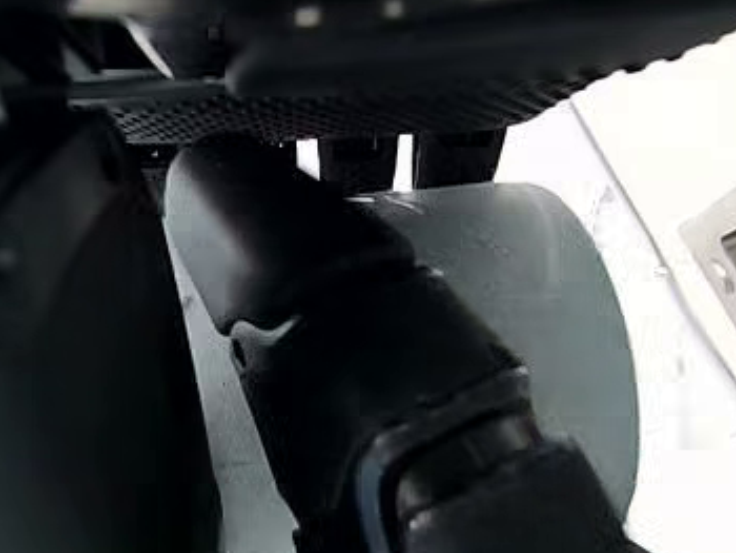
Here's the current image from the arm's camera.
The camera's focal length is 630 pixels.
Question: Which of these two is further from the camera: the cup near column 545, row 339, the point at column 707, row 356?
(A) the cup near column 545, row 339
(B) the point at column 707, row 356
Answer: B

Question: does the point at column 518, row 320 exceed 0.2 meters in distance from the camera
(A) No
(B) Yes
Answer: A

